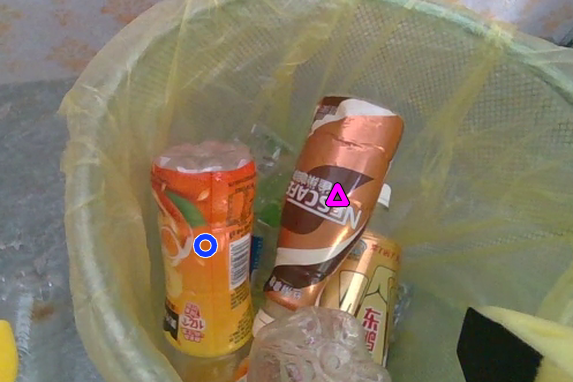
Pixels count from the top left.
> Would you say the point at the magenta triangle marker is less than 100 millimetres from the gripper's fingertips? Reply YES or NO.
NO.
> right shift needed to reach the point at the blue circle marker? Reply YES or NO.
NO.
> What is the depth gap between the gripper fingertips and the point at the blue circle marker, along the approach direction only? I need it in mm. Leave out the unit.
145
